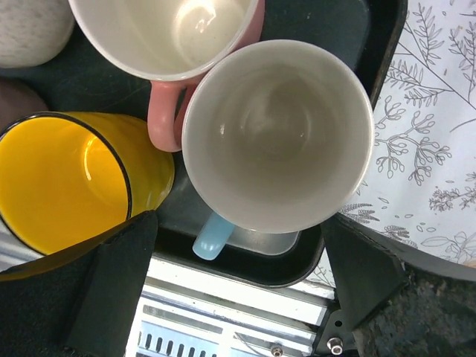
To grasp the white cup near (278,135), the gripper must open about 8 centimeters.
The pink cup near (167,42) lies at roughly 20 centimeters from the camera.
